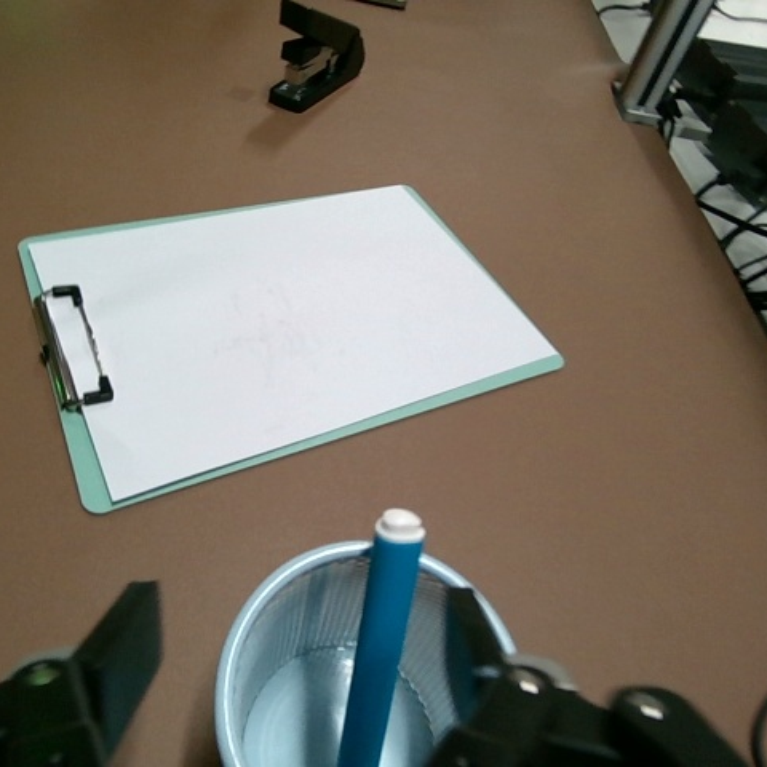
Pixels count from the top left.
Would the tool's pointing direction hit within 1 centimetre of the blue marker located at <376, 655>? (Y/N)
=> N.
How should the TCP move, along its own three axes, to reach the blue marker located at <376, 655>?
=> 0.8 inches to the right, 1.1 inches down and 1.0 inches forward.
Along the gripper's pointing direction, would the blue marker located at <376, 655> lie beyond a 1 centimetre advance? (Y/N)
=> Y.
